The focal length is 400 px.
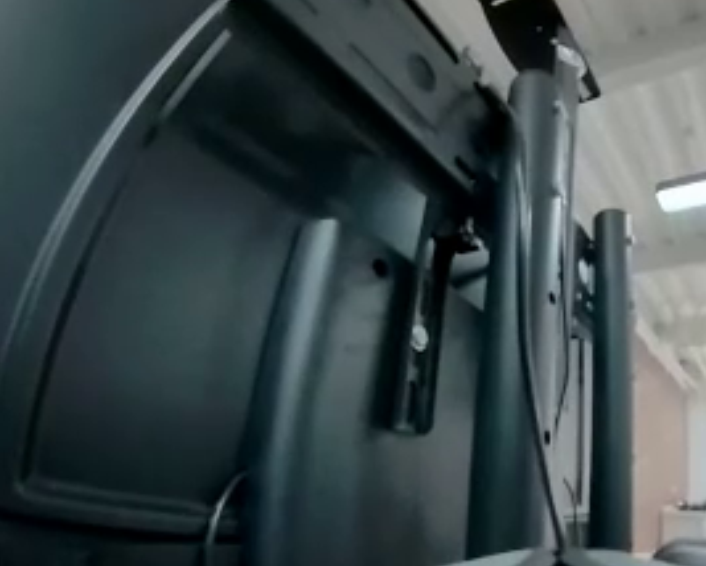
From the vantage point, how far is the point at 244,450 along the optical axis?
22.6cm

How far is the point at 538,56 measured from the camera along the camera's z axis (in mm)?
579

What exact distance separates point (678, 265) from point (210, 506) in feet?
9.964

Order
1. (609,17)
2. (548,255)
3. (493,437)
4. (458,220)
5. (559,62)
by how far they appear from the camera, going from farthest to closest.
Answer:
(609,17) > (559,62) > (458,220) > (548,255) > (493,437)

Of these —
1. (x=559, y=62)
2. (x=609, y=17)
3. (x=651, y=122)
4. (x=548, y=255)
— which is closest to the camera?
(x=548, y=255)

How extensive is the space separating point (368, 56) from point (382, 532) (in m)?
0.282

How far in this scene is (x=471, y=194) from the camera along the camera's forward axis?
280 mm

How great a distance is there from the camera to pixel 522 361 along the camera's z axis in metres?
0.210

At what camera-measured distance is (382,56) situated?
24.2 cm

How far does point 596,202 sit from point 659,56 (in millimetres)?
1205

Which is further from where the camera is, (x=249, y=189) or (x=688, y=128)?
(x=688, y=128)

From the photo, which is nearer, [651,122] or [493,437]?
[493,437]

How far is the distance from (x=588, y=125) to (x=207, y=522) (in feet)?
7.216

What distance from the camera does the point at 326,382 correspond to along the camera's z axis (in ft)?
0.788

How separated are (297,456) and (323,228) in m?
0.142

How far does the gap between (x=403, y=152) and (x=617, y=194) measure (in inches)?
95.98

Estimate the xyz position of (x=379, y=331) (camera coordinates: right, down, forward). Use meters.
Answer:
(0.016, 0.031, 0.266)

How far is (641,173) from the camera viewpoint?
6.129 feet

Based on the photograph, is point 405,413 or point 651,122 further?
point 651,122

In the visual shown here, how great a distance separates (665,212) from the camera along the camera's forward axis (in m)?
2.041

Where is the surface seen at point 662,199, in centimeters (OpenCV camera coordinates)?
(136.9, -46.0, 148.0)

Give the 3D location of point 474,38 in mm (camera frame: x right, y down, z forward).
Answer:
(435, -1086, 1624)

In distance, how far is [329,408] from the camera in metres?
0.235
